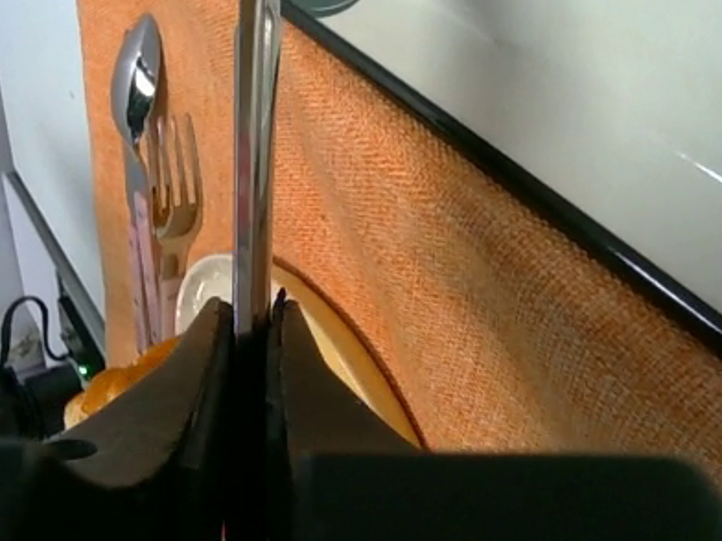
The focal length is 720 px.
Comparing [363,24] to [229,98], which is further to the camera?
[229,98]

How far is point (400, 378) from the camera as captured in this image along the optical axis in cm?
23.7

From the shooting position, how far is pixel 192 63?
0.29 meters

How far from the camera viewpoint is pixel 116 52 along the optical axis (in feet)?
1.18

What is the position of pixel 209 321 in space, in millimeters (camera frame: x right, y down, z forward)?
(-27, 9, 127)

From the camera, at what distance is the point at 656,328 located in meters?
0.14

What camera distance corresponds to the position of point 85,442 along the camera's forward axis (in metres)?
0.07

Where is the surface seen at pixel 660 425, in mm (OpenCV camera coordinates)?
(56, 29, 143)

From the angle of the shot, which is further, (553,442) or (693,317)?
(553,442)

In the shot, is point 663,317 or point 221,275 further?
point 221,275

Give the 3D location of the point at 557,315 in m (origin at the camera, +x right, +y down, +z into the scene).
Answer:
(0.041, 0.009, 0.158)

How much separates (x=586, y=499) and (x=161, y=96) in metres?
0.33

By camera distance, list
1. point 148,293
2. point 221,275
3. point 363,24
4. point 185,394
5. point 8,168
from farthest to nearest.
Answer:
point 8,168 > point 148,293 > point 221,275 > point 363,24 > point 185,394

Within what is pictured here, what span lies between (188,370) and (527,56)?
0.354 feet

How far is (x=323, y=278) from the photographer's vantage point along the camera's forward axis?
0.26m

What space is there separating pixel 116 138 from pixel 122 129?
0.132 ft

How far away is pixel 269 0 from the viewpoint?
0.12 meters

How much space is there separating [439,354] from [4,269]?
2.736ft

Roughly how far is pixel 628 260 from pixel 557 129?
0.112ft

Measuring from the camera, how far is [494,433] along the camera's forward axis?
20.2 cm

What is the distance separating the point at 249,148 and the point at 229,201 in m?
0.19

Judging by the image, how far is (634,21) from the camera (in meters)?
0.14

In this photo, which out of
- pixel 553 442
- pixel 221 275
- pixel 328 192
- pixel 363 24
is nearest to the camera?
pixel 553 442
